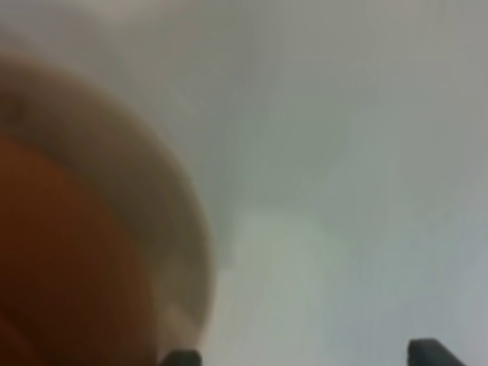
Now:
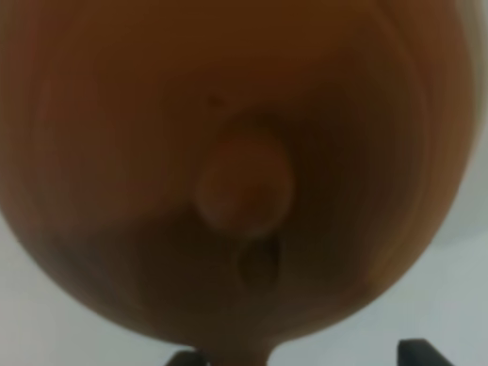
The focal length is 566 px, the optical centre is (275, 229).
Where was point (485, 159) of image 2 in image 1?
[229, 305]
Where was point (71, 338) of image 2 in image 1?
out of view
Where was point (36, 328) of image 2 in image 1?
out of view
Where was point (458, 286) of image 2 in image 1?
out of view
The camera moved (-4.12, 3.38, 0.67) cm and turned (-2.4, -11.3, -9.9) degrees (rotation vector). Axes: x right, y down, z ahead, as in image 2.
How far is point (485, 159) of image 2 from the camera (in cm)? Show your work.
Same point in image 1: (229, 305)
Lens distortion: small
Corrected for the turn = (229, 305) rotated by (2.4, 11.3, 9.9) degrees = (330, 282)
Shift in x = 330 − 485 = -155 px
Pixels from centre = 330 − 275 = 55 px
Depth = (focal length × move right − pixels from centre × move ahead) / shift = (566 × (-4.12) − 55 × 0.67) / (-155) = (-2331.92 − 36.85) / (-155) = -2368.77 / (-155) = 15.3 cm
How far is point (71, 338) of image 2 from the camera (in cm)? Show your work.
Same point in image 1: out of view, so can't triangulate
Depth by eye ≈ 17.2 cm
